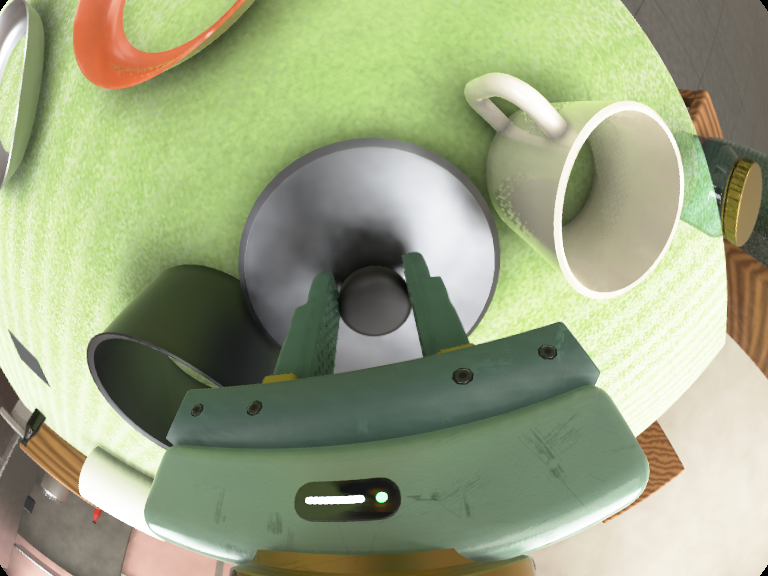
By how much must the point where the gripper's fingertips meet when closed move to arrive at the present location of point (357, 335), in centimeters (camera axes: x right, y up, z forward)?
(-1.0, -3.6, 2.9)

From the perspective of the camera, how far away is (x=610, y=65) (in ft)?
0.372

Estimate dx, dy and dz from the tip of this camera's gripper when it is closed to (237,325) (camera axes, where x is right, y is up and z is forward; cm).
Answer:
(-8.6, -2.9, 1.1)

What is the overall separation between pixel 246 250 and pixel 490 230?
143 millimetres

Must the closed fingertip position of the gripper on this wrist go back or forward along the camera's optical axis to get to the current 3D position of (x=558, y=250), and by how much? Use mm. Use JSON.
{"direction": "back", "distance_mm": 49}

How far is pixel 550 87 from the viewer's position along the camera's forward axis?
0.130 meters

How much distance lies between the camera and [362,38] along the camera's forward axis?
0.382 ft

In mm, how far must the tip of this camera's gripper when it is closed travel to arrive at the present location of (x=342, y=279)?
19

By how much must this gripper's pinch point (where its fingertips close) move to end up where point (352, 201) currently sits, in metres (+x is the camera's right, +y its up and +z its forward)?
(-0.009, 0.040, -0.009)

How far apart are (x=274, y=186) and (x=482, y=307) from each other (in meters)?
0.148

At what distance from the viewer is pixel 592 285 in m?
0.123

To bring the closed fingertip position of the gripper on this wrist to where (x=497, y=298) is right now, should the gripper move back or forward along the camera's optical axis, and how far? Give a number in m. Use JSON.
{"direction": "forward", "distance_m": 0.059}

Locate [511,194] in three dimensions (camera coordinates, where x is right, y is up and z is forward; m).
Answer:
(0.066, 0.048, 0.132)

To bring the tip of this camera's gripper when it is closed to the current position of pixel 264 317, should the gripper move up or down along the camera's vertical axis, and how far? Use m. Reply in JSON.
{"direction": "down", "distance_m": 0.024}

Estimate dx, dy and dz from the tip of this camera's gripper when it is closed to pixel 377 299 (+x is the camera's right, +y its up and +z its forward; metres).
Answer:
(0.004, -0.011, -0.014)

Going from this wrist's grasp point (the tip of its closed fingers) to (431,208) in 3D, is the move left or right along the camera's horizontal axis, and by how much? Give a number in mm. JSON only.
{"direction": "right", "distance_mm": 33}

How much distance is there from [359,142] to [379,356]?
0.444 ft

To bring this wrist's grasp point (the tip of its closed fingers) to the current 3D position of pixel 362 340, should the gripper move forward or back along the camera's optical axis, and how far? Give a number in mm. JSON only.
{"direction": "forward", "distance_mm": 31}

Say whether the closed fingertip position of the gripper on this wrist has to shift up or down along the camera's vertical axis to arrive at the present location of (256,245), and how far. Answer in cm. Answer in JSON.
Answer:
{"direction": "up", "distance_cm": 1.9}

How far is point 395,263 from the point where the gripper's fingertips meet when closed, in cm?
1.8
